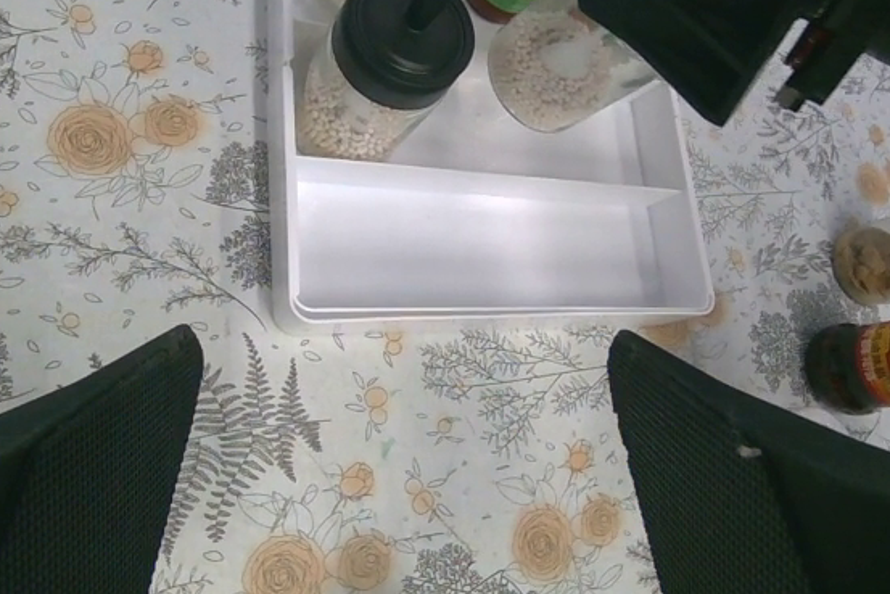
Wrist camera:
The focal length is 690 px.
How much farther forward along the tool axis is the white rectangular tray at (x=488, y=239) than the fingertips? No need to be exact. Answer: 20 centimeters
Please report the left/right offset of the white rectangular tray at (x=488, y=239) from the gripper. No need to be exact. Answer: Right: 5 centimeters
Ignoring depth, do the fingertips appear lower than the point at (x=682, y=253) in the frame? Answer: Yes
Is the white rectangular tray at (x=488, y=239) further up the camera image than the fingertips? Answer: Yes
